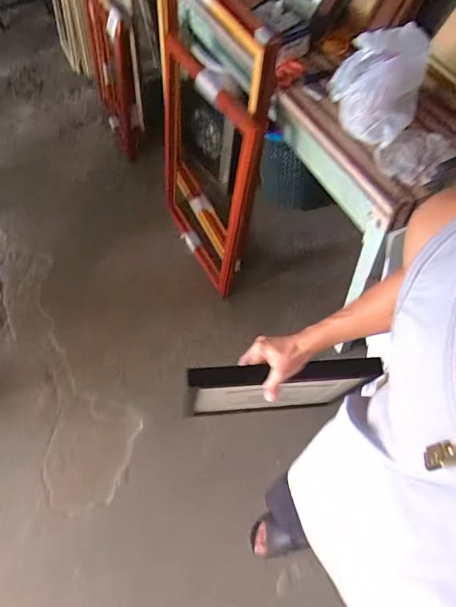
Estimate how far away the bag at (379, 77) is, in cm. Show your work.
Edge pixels: (382, 28), (382, 149)
Actual size ≈ 26.0 cm
Apparent size = 149 − 28 = 121 px
Focal length ≈ 410 px
Depth = focal length × actual size / apparent size = 410 × 26.0 / 121 = 88.1 cm
